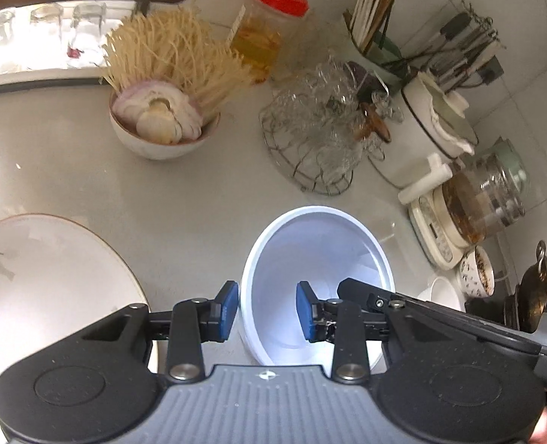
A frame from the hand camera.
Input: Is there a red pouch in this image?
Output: no
Input: Tell me the distance from the camera to the white plastic bowl at <318, 257>.
Output: 20.2cm
Input: What's the 3D distance the spot at <193, 349> to the large gold-rimmed plate at <43, 280>?
Output: 18.4cm
Input: what's the real distance the spot at <91, 81> to the spot at <251, 42>
Output: 24.2cm
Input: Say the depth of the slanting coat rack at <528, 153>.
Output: I can't see the slanting coat rack here.
